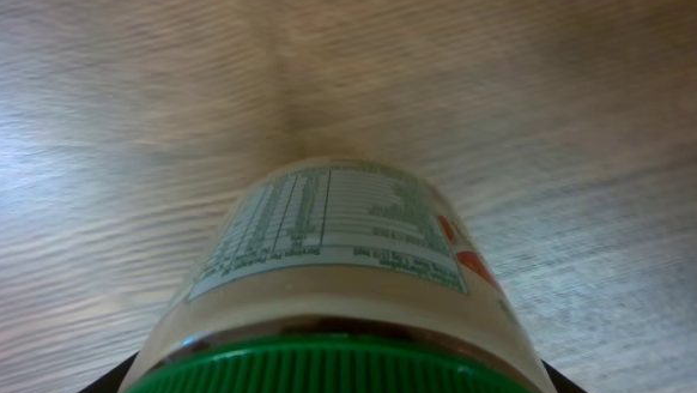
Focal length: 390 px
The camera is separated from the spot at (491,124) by 135 millimeters.
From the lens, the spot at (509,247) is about 149 millimeters away.
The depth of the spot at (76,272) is 128 millimeters.
